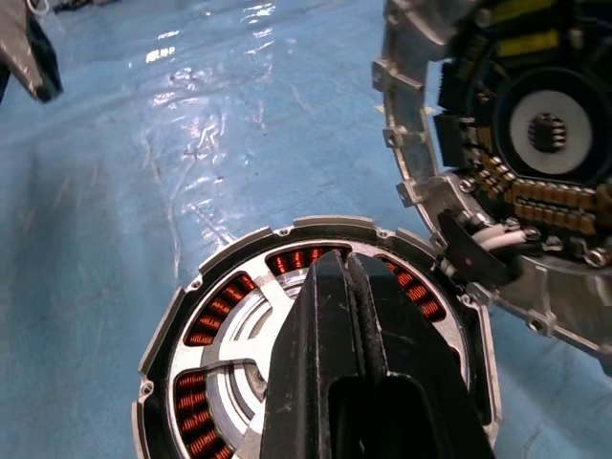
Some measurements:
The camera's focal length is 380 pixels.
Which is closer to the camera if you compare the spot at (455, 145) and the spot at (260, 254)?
The spot at (455, 145), it seems.
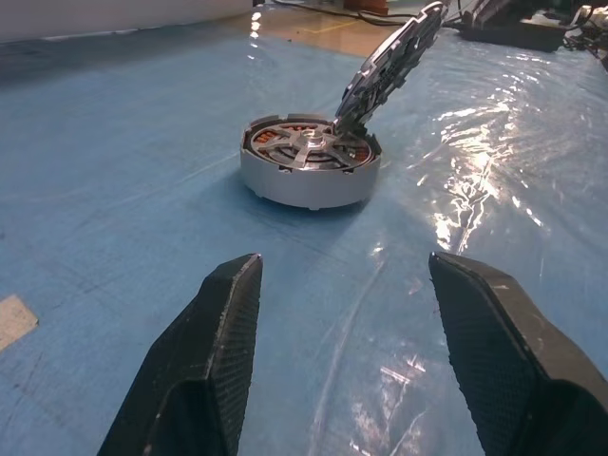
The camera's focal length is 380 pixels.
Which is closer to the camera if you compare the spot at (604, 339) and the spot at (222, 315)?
The spot at (222, 315), it seems.
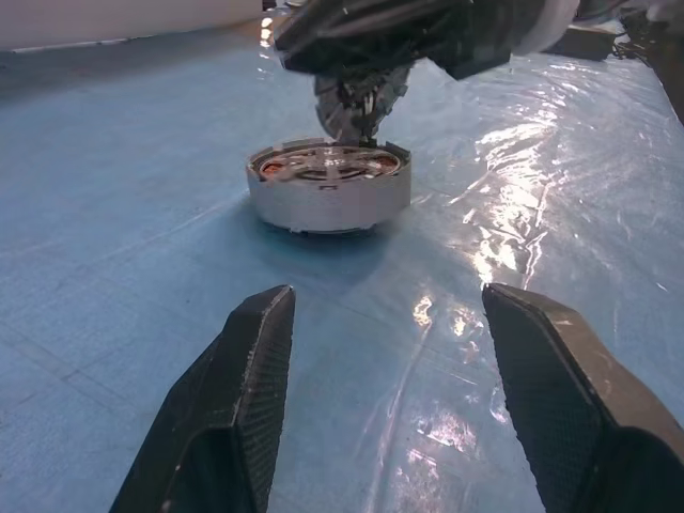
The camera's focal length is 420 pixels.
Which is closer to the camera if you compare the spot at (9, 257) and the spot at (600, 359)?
The spot at (600, 359), it seems.
